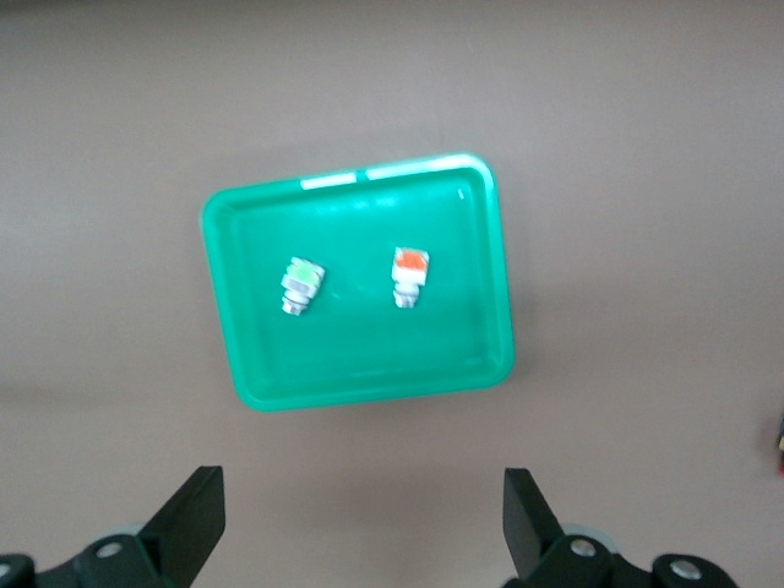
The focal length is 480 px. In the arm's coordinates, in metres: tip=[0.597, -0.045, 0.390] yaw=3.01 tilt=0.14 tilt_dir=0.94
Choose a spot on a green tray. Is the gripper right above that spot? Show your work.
Green tray: pixel (355, 348)
Going straight down, the gripper lands at: (408, 285)
Gap right in the picture ≈ -0.066 m
Gap up in the picture ≈ -0.080 m
Picture right, in the arm's axes = (cos(yaw), sin(yaw)) = (cos(3.01), sin(3.01)) = (-0.991, 0.131)
Picture up, in the arm's axes = (-sin(yaw), cos(yaw)) = (-0.131, -0.991)
Move = gap right × picture right + gap up × picture up = -0.066 × (-0.991, 0.131) + (-0.080) × (-0.131, -0.991) = (0.076, 0.071) m
Target = tip + move = (0.597, -0.045) + (0.076, 0.071) = (0.673, 0.026) m
Length of the move = √(0.076² + 0.071²) = 0.104 m
Lined up (within 0.02 m)? 0.104 ≥ 0.02, so no
